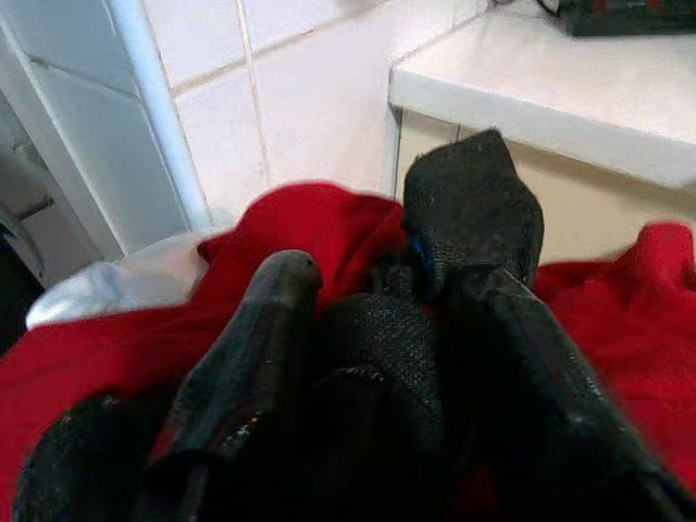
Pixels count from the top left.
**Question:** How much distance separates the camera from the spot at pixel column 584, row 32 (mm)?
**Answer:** That's 416 millimeters.

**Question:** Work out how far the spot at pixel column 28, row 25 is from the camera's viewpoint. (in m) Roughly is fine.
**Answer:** It's roughly 0.23 meters from the lens.

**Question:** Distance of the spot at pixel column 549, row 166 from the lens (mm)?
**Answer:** Roughly 355 millimeters from the viewpoint.

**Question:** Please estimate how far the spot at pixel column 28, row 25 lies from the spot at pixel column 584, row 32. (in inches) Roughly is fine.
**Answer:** Straight line: 17 inches.

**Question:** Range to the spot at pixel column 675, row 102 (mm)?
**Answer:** 317 millimeters from the camera.

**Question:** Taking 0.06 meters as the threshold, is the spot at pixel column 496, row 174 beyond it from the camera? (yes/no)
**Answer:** Yes

